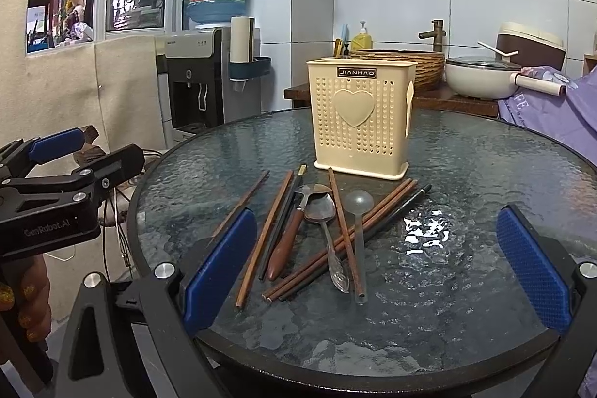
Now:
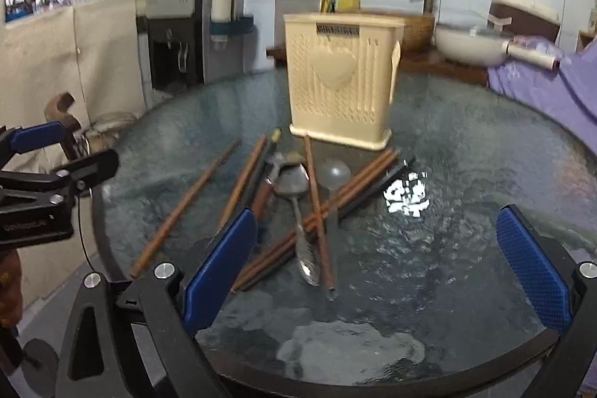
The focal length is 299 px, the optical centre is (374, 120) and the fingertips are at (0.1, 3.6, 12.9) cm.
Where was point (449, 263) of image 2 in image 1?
[465, 273]
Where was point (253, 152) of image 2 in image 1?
[282, 185]
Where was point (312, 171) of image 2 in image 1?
[338, 200]
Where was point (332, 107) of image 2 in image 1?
[353, 142]
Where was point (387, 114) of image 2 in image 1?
[404, 147]
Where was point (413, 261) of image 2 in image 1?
[433, 272]
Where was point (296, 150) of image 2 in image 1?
[321, 181]
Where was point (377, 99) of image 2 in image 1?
[394, 133]
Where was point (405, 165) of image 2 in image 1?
[422, 192]
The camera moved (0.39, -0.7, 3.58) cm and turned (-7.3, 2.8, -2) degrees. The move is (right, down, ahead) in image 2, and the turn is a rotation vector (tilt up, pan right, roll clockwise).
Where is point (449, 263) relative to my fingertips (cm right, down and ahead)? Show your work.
In image 1: (465, 273)
Lens distortion: too large to triangulate
Depth by eye ≈ 21.1 cm
Right of the camera ≈ 6.0 cm
Down from the camera ≈ 11.3 cm
From the fingertips = (right, down, depth) - fingertips = (6.0, 11.3, 21.1) - (0.1, 3.6, 12.9) = (5.9, 7.7, 8.2) cm
Would the fingertips close on that exact spot? no
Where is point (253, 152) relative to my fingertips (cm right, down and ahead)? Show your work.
In image 1: (282, 185)
Lens distortion: too large to triangulate
Depth by eye ≈ 33.3 cm
Right of the camera ≈ -14.3 cm
Down from the camera ≈ 3.8 cm
From the fingertips = (right, down, depth) - fingertips = (-14.3, 3.8, 33.3) - (0.1, 3.6, 12.9) = (-14.4, 0.2, 20.4) cm
Would the fingertips close on that exact spot? no
